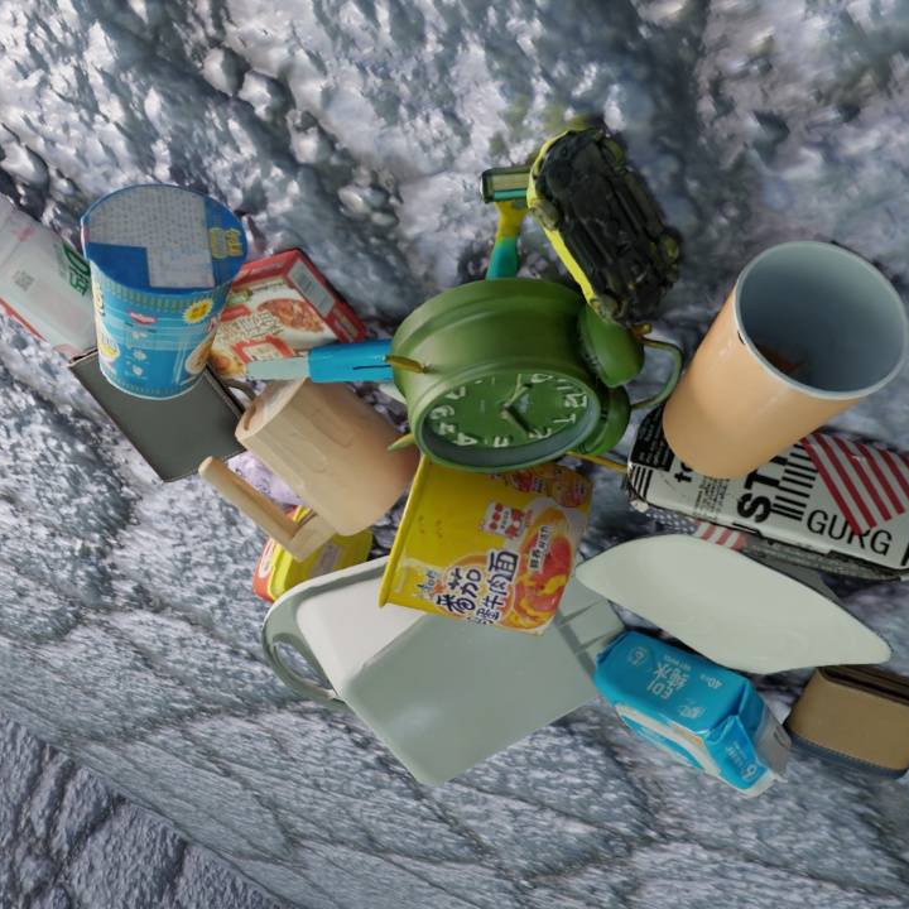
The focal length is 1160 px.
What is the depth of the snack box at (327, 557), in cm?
98.3
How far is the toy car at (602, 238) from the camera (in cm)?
54.9
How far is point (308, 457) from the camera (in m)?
0.771
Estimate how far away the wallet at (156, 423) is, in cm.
83.5
